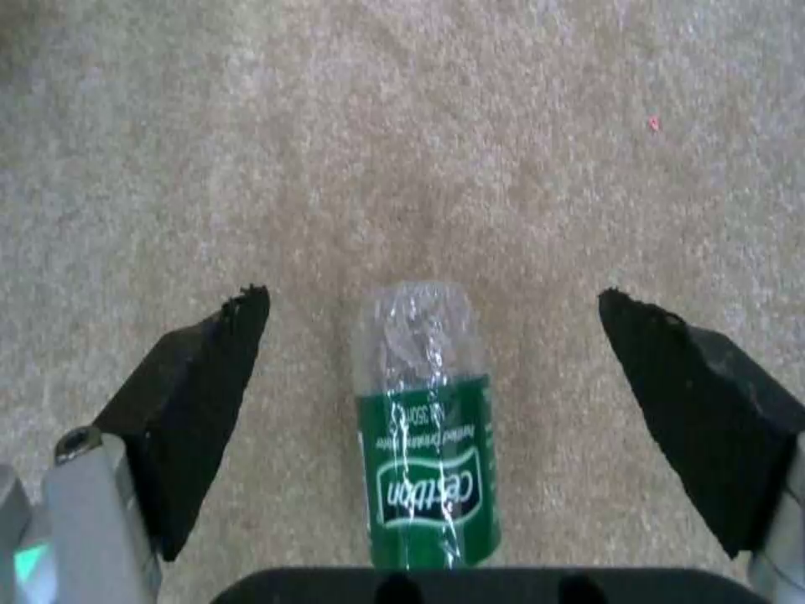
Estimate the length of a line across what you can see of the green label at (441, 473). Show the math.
Physical size ≈ 5.4 cm
Opposite edges: (366, 480), (495, 469)
Apparent size = √((495 - 366)² + (480 - 469)²) = 129 px
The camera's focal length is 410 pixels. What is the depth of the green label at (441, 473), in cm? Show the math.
Depth = focal length × physical size / apparent size = 410 × 5.4 / 129 = 17.2 cm
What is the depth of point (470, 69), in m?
0.26
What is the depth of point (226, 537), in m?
0.21
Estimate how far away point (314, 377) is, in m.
0.22
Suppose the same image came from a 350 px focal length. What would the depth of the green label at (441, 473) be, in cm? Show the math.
Depth = focal length × physical size / apparent size = 350 × 5.4 / 129 = 14.7 cm
